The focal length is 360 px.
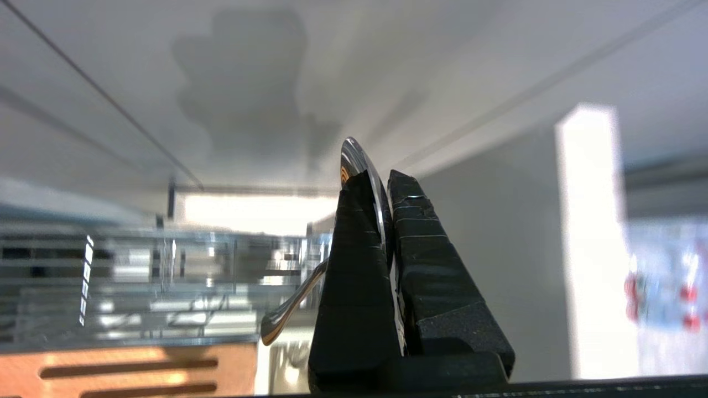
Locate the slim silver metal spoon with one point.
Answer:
(365, 166)

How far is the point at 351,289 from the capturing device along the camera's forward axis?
8.3 cm
